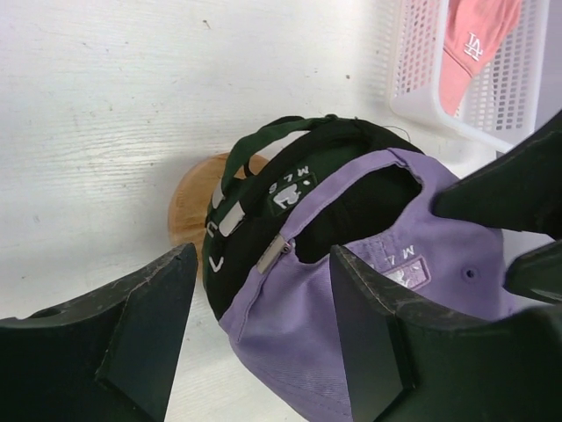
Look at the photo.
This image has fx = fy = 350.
What's the distance from my viewpoint to point (373, 32)? Measure in cm.
50.2 cm
Checking: how far is point (346, 138) from my camera right now? Measure in cm.
20.4 cm
Distance from camera: which is greater, point (160, 352) or point (361, 121)?
Point (361, 121)
how much farther is point (240, 197) compared to point (413, 210)
Measure in cm.
4.3 cm
Checking: how far is point (160, 352) from point (373, 32)? Measure in cm.
53.4 cm
Camera-to-point (54, 202) range? Measure in cm.
30.9 cm
